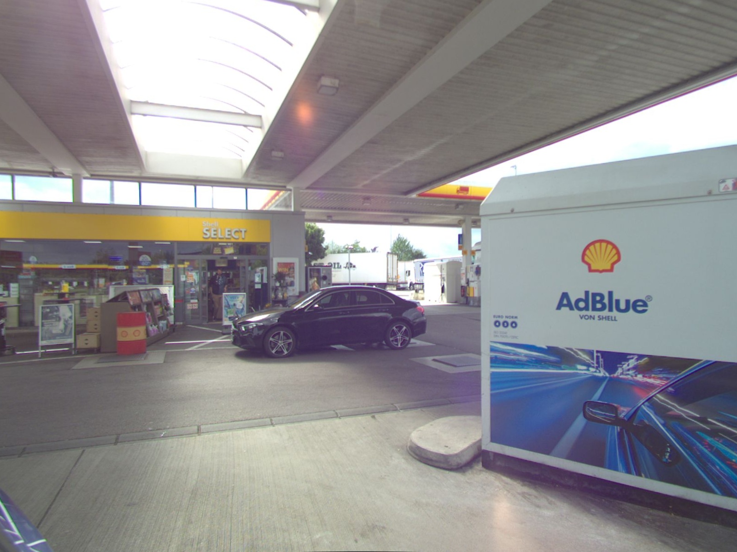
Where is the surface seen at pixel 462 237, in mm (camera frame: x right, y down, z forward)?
(5398, -2127, 26309)

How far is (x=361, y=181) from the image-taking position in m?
16.8

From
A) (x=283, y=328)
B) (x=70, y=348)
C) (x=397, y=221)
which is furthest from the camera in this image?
(x=397, y=221)

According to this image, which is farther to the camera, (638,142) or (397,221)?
(397,221)

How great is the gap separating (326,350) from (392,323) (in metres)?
1.63

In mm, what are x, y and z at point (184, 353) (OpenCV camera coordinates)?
(-4118, 1695, 10255)

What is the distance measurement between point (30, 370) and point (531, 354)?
9.64 meters

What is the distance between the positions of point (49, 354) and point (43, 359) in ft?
2.70

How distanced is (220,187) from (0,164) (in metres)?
6.39

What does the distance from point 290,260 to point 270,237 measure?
110cm

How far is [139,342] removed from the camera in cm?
991

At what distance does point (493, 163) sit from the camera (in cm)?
359

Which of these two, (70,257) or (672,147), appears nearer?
(672,147)

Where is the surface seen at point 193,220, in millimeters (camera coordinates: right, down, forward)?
(-6074, -1894, 15869)

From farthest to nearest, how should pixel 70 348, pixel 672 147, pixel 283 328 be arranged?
pixel 70 348 > pixel 283 328 > pixel 672 147

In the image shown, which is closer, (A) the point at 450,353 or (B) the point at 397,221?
(A) the point at 450,353

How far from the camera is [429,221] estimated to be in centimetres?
2879

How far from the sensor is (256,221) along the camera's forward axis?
16.7 metres

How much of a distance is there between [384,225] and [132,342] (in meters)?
21.3

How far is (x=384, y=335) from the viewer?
10455 millimetres

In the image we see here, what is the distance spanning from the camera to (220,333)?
14.0 meters

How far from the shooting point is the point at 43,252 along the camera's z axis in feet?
61.1

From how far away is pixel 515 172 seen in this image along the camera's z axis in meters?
3.62
